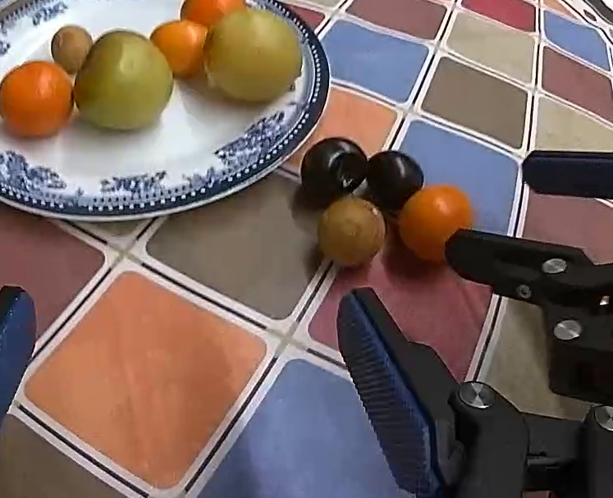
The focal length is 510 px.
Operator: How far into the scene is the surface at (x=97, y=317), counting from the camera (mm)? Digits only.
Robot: 182
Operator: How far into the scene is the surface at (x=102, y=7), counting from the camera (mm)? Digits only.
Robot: 287
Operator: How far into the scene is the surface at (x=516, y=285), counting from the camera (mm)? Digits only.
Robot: 146
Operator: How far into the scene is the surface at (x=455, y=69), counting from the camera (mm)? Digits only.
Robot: 305
